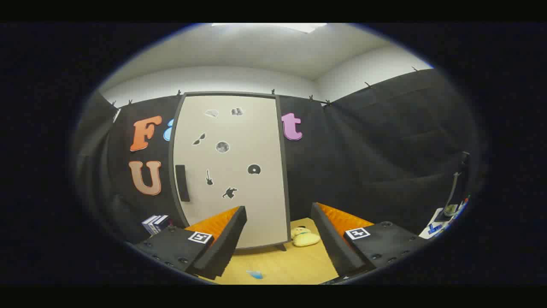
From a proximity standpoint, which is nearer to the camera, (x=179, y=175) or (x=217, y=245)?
(x=217, y=245)

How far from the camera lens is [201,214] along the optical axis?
365 mm

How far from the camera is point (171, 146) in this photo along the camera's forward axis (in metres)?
0.351

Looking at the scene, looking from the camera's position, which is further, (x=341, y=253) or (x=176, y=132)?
(x=176, y=132)

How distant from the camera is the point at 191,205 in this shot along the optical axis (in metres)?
0.358

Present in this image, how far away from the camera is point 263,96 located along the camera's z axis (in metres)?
0.506

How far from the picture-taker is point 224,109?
0.438 metres

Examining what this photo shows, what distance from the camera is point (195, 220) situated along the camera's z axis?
0.355 metres

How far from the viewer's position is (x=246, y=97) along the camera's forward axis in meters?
0.478

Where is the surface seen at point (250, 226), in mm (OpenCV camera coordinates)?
(-90, 261, 417)

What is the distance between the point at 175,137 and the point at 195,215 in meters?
0.292

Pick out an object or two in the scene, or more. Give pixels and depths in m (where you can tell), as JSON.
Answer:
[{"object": "black handle", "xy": [182, 183], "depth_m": 0.340}, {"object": "wooden table", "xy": [282, 265]}, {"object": "tall pale cabinet", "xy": [233, 171]}, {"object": "small blue scrap", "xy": [255, 274]}, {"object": "stand", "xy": [454, 189]}, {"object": "yellow plush toy", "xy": [304, 236]}]

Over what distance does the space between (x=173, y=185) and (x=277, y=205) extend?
1.178ft

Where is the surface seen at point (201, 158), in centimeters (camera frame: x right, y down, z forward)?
(-23.2, -0.4, 38.8)

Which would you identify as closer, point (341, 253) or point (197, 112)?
point (341, 253)

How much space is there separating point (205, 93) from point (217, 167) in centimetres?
32.3

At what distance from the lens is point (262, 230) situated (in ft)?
1.413

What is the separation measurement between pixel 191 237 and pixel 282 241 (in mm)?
497
